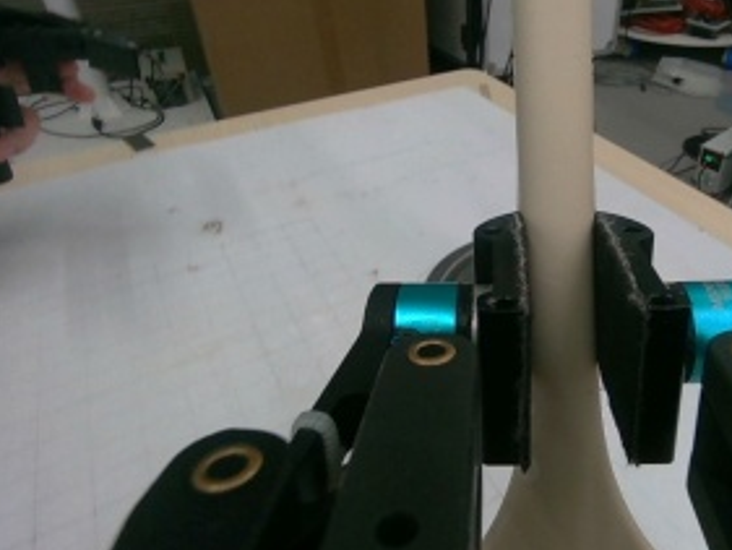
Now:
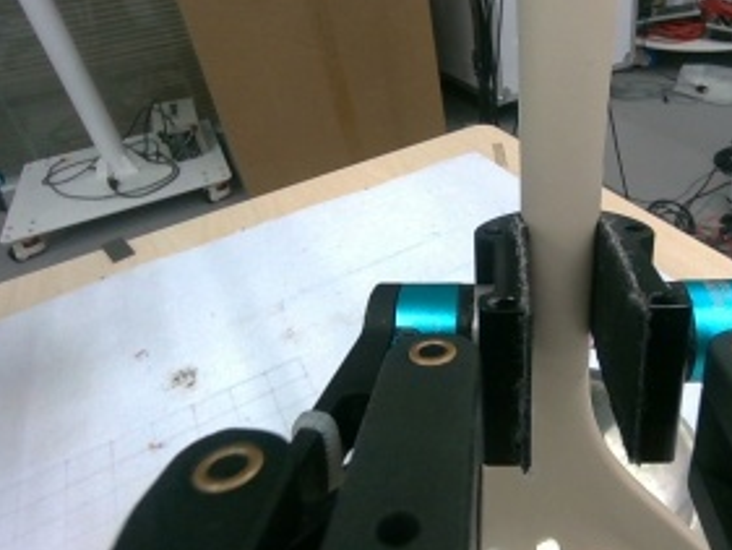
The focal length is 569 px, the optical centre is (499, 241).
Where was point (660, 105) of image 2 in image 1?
[637, 93]
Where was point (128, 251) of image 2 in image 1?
[148, 143]
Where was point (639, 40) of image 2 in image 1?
[622, 30]
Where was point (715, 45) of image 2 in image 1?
[693, 40]
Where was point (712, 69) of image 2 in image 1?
[689, 63]
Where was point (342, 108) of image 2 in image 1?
[331, 67]
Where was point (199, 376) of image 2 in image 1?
[223, 226]
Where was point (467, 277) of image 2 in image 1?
[452, 172]
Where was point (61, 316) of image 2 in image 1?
[96, 182]
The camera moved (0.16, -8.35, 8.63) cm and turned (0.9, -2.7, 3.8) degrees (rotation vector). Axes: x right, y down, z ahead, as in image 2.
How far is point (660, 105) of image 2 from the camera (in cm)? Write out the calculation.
Same point in image 1: (637, 93)
Lens distortion: small
With the camera's turn undone = (637, 93) rotated by (-0.9, 2.7, -3.8) degrees = (655, 91)
Disparity in y = 91 - 105 = -14 px
Pixels from centre = 91 - 241 = -150 px
Depth = (focal length * move down - pixels from centre * move ahead) / disparity = (569 * (-8.35) - (-150) * 8.63) / (-14) = (-4751.15 - (-1294.5)) / (-14) = -3456.65 / (-14) = 246.9 cm
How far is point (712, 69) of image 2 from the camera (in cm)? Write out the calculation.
Same point in image 1: (689, 63)
Lens distortion: small
With the camera's turn undone = (689, 63) rotated by (-0.9, 2.7, -3.8) degrees = (706, 57)
Disparity in y = 57 - 69 = -12 px
Pixels from centre = 57 - 241 = -184 px
Depth = (focal length * move down - pixels from centre * move ahead) / disparity = (569 * (-8.35) - (-184) * 8.63) / (-12) = (-4751.15 - (-1587.92)) / (-12) = -3163.23 / (-12) = 263.6 cm
